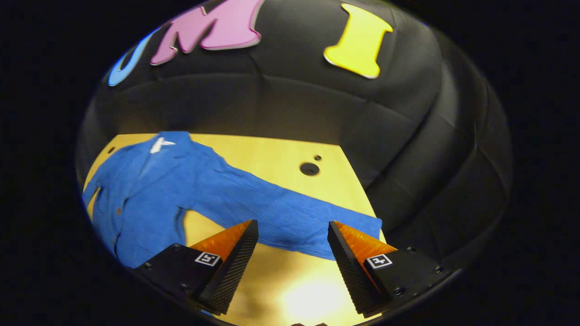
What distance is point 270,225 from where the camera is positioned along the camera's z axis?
24.7 cm

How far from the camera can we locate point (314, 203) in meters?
0.299

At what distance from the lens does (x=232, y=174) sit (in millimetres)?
329

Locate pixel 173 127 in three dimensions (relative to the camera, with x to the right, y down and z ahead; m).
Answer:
(-0.438, -0.155, 0.405)

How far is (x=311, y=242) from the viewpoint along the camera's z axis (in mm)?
228

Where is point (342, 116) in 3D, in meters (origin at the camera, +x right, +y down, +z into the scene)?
(0.164, -0.165, 0.414)

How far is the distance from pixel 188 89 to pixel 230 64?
0.517 ft

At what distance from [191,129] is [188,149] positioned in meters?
0.119

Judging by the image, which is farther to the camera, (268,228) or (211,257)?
(268,228)

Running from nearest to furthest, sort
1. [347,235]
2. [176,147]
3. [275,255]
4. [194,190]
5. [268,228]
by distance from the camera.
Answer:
[347,235]
[275,255]
[268,228]
[194,190]
[176,147]

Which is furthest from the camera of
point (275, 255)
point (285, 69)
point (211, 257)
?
point (285, 69)

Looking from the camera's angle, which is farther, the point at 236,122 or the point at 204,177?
the point at 236,122

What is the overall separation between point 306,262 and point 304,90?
0.447 meters

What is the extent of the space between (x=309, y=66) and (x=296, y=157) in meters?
0.295

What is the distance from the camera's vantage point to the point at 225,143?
0.432 meters

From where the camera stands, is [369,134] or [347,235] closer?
[347,235]

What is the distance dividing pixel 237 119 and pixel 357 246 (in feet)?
1.494

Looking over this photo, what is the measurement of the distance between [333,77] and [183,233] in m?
0.530

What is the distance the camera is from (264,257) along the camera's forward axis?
19.4 cm

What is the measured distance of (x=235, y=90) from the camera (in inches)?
13.37

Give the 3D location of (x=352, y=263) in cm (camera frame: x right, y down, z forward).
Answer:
(4.1, 7.5, 6.7)

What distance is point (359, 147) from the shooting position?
1.665 feet

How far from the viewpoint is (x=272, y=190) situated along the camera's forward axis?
312mm
